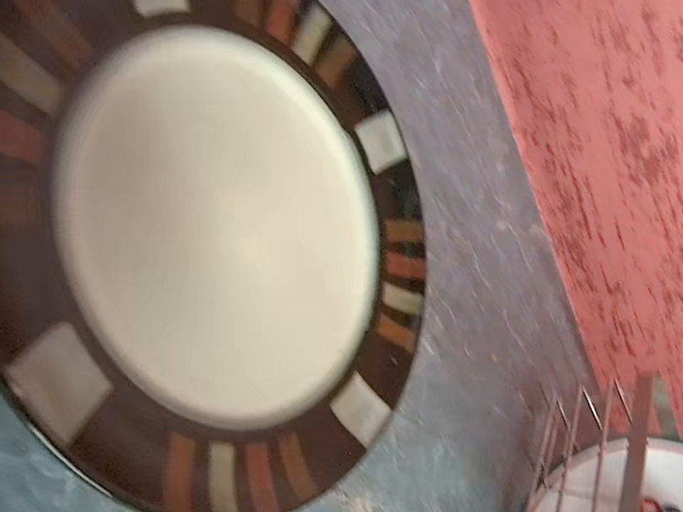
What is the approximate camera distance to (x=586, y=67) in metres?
0.49

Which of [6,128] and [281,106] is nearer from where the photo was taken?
[6,128]

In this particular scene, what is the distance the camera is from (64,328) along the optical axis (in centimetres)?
20.0

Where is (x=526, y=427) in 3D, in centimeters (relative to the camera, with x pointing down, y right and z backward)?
(13.9, 16.0, -47.4)

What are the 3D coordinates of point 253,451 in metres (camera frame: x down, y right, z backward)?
(0.073, -0.032, -0.244)

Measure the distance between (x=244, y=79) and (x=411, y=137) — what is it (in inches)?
6.03

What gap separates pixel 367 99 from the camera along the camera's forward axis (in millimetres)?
319

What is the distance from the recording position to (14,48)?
194mm

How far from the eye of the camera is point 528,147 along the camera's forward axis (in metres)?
0.56

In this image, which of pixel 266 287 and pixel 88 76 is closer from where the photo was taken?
pixel 88 76

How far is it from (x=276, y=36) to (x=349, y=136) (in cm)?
5.9

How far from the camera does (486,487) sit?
41.3cm

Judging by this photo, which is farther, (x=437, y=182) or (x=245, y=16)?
(x=437, y=182)

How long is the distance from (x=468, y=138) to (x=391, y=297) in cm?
19.2

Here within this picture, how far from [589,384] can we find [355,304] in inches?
16.56

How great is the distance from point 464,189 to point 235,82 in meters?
0.23

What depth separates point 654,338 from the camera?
0.59 m

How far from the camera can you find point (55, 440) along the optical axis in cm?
18.6

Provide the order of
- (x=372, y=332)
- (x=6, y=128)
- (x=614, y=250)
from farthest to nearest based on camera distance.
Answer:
(x=614, y=250)
(x=372, y=332)
(x=6, y=128)

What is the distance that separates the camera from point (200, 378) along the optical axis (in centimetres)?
23.8

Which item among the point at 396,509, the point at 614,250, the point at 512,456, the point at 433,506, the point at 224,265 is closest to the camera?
the point at 224,265

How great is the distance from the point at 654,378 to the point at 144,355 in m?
0.35

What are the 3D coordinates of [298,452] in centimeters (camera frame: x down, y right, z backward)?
(7.9, -1.5, -25.8)
